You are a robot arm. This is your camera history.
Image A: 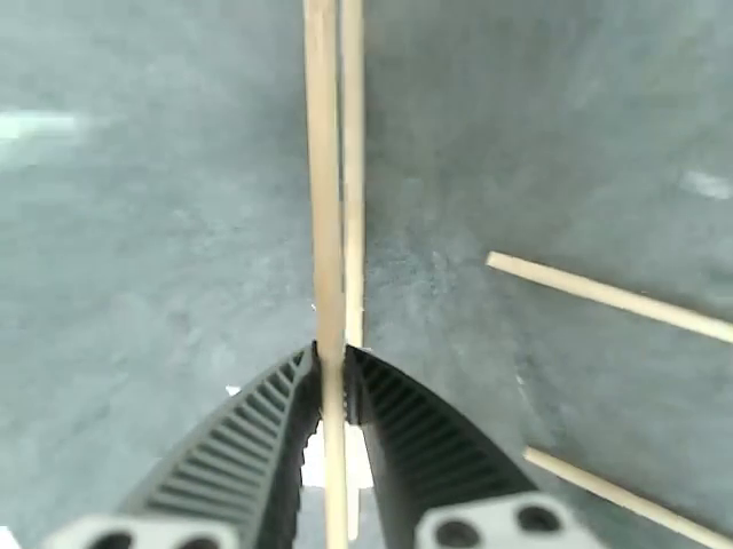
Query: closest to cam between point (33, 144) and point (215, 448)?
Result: Point (215, 448).
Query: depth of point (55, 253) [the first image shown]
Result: 0.168 meters.
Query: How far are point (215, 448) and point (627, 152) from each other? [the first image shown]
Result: 0.137 meters.
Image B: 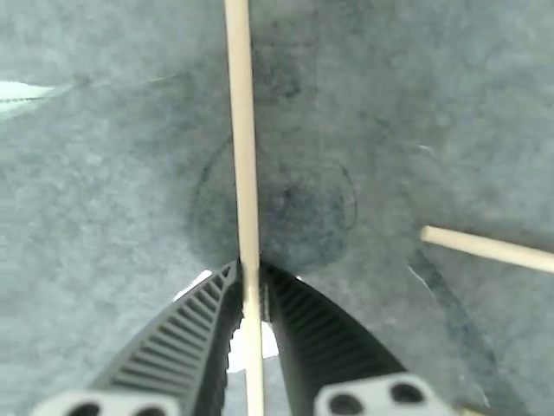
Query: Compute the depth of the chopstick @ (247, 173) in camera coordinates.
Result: 0.112 meters.
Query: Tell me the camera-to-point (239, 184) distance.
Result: 0.114 meters.
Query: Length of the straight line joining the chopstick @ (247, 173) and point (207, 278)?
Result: 0.032 meters.
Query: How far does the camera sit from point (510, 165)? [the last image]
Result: 0.110 meters.
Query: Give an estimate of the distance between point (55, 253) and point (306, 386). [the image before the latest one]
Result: 0.109 meters.
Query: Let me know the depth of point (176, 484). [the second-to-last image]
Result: 0.083 meters.
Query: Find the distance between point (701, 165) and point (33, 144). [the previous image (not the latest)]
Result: 0.200 meters.
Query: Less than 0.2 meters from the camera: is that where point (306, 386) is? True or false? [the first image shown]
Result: True.
